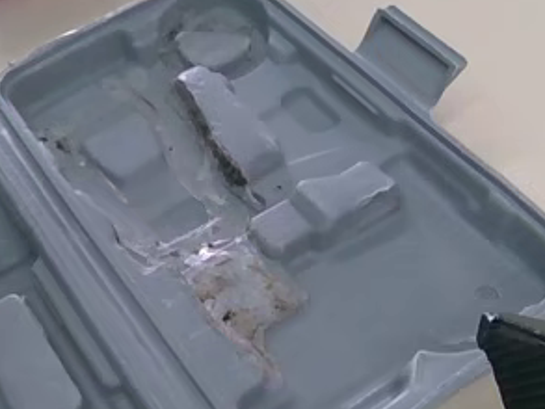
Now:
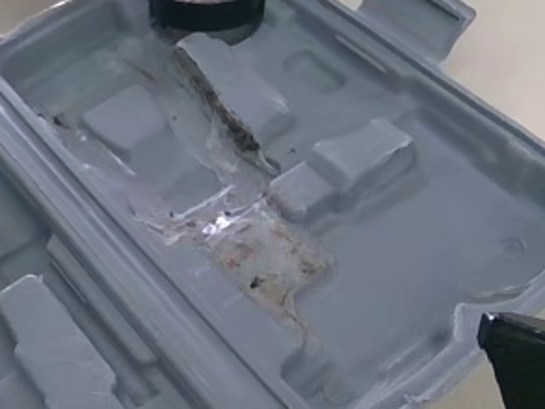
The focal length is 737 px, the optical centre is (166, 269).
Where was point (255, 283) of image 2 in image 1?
[228, 316]
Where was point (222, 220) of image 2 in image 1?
[204, 251]
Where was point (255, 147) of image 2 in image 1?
[243, 182]
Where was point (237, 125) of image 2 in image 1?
[226, 160]
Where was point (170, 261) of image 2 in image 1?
[144, 290]
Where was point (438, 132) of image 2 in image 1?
[423, 177]
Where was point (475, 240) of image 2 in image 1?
[448, 287]
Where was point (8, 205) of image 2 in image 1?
[2, 225]
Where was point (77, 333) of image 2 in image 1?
[50, 354]
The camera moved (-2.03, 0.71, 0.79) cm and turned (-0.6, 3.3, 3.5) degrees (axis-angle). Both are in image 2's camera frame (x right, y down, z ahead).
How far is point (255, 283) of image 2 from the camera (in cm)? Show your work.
Match in image 1: (228, 316)
Lens distortion: small
With the camera's turn undone = (228, 316) rotated by (0.6, -3.3, -3.5) degrees = (188, 306)
Parallax in x = 188 - 255 = -67 px
Pixels from centre = 188 - 166 = 22 px
Depth = (focal length * move right - pixels from centre * move ahead) / parallax = (737 * (-2.03) - 22 * 0.79) / (-67) = (-1496.11 - 17.38) / (-67) = -1513.49 / (-67) = 22.6 cm
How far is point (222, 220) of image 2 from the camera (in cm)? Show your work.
Match in image 1: (204, 251)
Lens distortion: small
With the camera's turn undone = (204, 251) rotated by (0.6, -3.3, -3.5) degrees = (160, 242)
Parallax in x = 160 - 222 = -62 px
Pixels from centre = 160 - 166 = -6 px
Depth = (focal length * move right - pixels from centre * move ahead) / parallax = (737 * (-2.03) - (-6) * 0.79) / (-62) = (-1496.11 - (-4.74)) / (-62) = -1491.37 / (-62) = 24.1 cm
